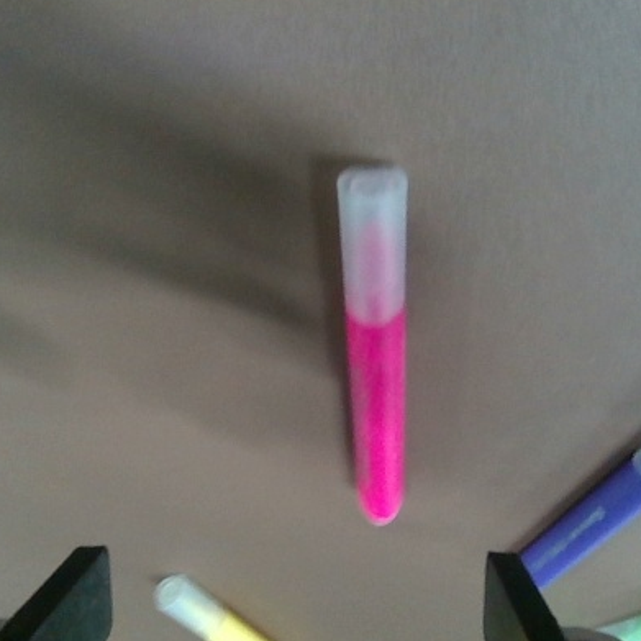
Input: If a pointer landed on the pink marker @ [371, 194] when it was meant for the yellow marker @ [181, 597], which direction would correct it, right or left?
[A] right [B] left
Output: [B] left
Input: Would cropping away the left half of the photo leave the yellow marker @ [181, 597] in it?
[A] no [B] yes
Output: [A] no
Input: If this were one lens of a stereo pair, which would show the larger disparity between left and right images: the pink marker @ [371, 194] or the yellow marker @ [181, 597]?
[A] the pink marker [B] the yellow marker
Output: [A] the pink marker
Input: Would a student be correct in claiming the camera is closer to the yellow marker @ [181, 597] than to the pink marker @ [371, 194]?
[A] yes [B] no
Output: [B] no
